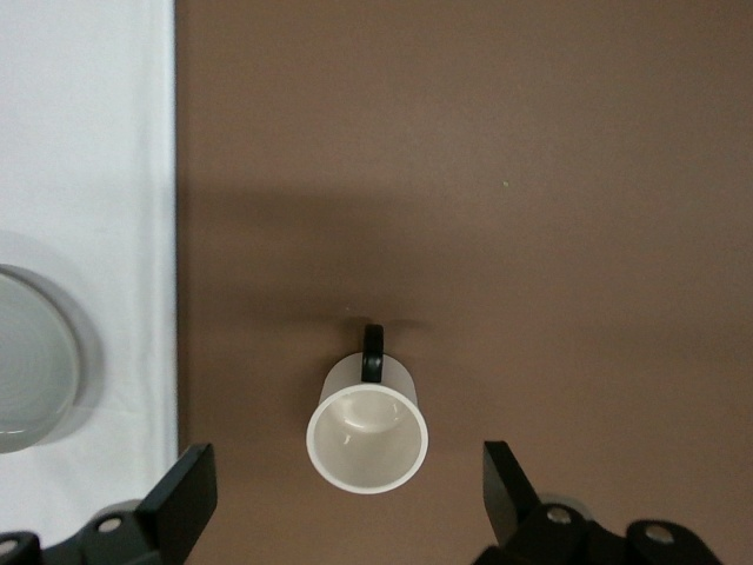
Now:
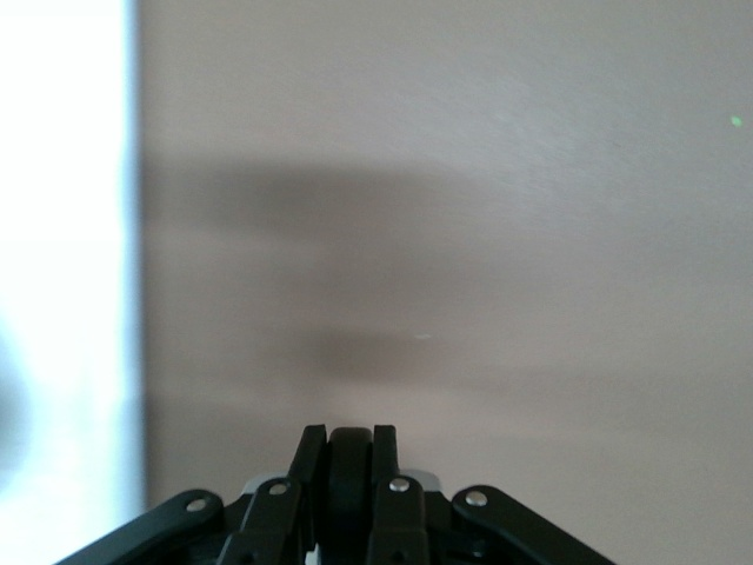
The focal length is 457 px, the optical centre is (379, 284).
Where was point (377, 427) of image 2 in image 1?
on the gripper
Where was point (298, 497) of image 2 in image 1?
on the gripper
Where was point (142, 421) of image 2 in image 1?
[174, 370]
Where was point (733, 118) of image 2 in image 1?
[505, 178]
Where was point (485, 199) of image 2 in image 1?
[375, 226]
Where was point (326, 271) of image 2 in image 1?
[287, 270]
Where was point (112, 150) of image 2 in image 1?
[158, 203]
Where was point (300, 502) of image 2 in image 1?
on the gripper
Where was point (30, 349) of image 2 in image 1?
[103, 326]
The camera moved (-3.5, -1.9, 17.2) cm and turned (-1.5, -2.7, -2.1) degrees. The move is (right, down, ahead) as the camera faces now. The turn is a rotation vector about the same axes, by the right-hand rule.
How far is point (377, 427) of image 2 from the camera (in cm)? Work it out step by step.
In image 1: it moves with the camera, so can't triangulate
Depth: about 15.5 cm
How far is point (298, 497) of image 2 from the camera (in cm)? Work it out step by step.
In image 1: it moves with the camera, so can't triangulate
Depth: about 11.3 cm
